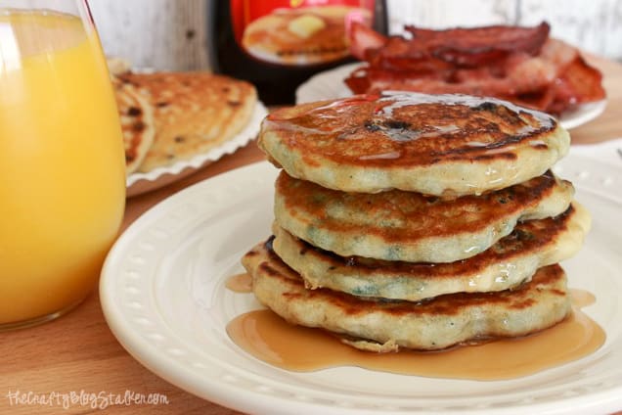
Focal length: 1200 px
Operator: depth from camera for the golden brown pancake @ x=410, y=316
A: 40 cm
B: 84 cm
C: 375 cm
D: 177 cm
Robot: A
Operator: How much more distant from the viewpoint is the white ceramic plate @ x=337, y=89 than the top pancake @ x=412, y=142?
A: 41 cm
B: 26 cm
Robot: B
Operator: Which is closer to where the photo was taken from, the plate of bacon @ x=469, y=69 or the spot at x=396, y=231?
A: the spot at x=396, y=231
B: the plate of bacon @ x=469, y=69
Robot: A
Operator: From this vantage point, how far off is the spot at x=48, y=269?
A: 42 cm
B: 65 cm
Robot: A
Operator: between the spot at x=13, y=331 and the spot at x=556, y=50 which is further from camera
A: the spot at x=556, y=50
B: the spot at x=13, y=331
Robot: A
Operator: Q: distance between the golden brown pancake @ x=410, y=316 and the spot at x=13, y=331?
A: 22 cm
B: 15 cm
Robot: B
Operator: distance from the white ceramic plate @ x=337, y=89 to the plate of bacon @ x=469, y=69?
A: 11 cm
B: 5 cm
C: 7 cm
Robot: C
